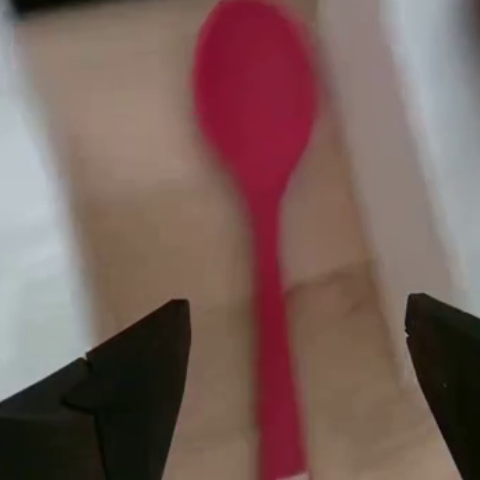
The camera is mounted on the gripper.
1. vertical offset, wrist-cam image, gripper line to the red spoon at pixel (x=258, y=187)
In the gripper frame, the vertical correction needed to align with the red spoon at pixel (x=258, y=187) is 0.016 metres up.
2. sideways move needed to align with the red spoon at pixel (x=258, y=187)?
Compared with the fingertips, the red spoon at pixel (x=258, y=187) sits off to the side by 0.008 metres left.
